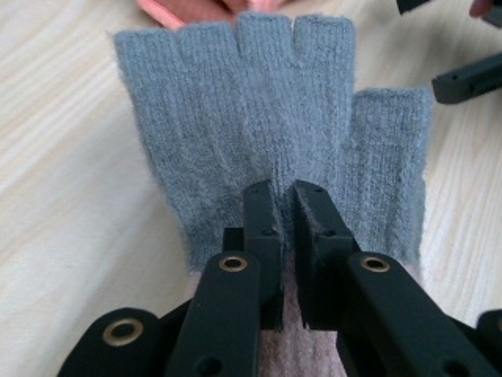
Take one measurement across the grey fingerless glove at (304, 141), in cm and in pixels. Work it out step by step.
Real span ≈ 9.8 cm
Edge pixels: (143, 141), (425, 141)
Apparent span = 425 − 143 = 282 px
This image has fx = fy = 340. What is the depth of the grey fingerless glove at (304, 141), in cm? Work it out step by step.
Depth = focal length × real span / apparent span = 340 × 9.8 / 282 = 11.8 cm
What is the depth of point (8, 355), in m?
0.140
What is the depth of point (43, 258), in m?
0.158
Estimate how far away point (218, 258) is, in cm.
7.2
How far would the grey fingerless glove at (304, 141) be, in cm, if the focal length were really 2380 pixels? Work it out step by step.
Depth = focal length × real span / apparent span = 2380 × 9.8 / 282 = 82.7 cm
